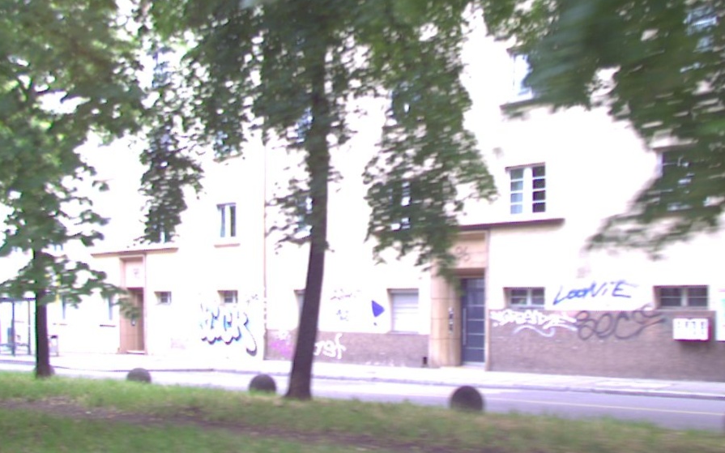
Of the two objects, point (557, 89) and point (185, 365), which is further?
point (185, 365)

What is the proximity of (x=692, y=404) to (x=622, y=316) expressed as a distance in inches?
220

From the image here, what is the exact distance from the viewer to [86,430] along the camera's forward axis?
8217 mm

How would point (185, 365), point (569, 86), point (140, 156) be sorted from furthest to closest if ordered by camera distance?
point (185, 365) → point (140, 156) → point (569, 86)

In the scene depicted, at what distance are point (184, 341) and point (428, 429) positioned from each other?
2363 centimetres

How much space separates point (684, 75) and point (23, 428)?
7707 mm

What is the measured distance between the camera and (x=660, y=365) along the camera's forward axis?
17.8m

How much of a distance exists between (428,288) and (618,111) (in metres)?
17.5

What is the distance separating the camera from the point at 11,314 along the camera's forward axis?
35.7 metres

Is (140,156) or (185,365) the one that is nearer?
(140,156)

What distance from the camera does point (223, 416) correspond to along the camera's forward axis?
921 cm

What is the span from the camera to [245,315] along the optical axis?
90.3ft

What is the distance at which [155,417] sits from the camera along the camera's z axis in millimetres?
9655

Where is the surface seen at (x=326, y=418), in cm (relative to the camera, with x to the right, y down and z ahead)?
(-39, 198, 845)

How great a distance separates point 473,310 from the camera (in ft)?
73.2

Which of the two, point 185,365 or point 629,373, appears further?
point 185,365

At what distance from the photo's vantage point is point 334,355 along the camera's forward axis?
2474 cm

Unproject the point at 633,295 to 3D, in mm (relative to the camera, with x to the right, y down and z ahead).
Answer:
(6252, 1545, 18467)

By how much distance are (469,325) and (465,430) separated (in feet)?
49.0

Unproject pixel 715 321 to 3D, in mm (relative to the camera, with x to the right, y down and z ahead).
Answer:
(7645, 1986, 17222)

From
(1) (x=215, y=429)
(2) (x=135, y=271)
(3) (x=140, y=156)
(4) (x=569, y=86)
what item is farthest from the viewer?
(2) (x=135, y=271)

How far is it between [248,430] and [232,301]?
67.9 feet

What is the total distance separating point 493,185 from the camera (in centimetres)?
882
